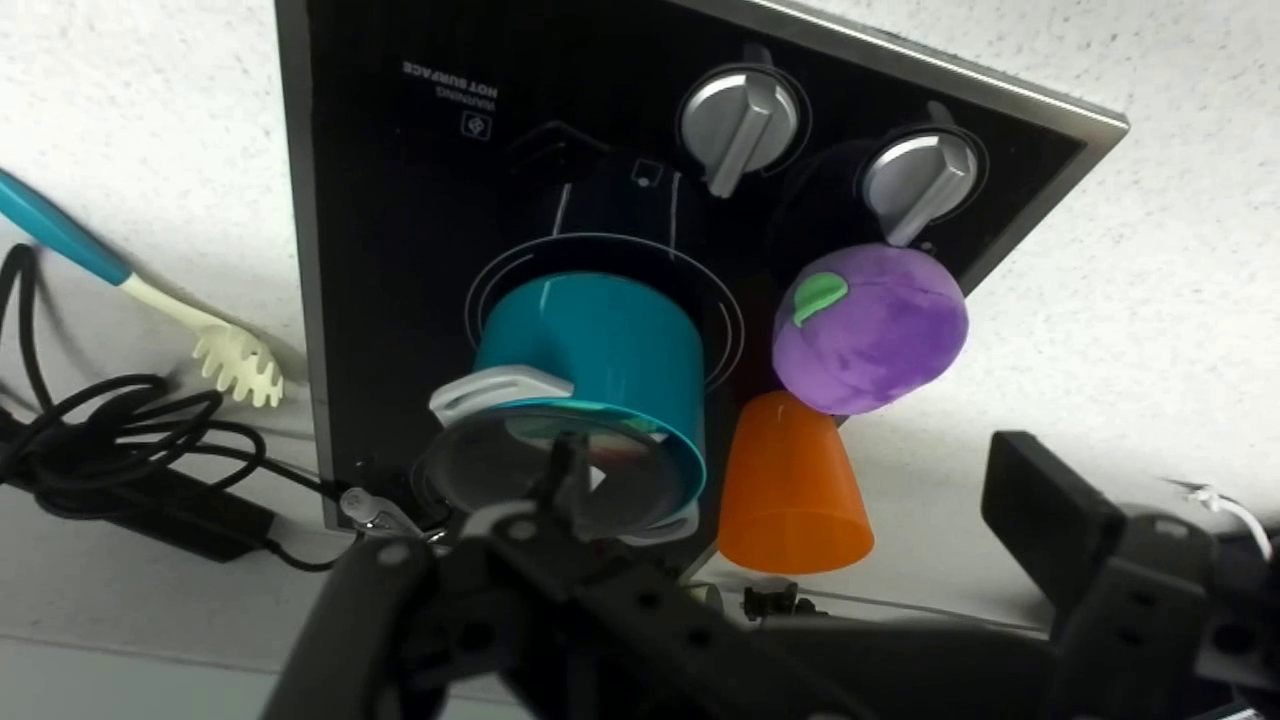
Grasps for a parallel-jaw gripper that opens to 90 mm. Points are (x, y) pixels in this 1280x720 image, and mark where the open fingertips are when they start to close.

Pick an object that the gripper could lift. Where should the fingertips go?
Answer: [[803, 258], [977, 313]]

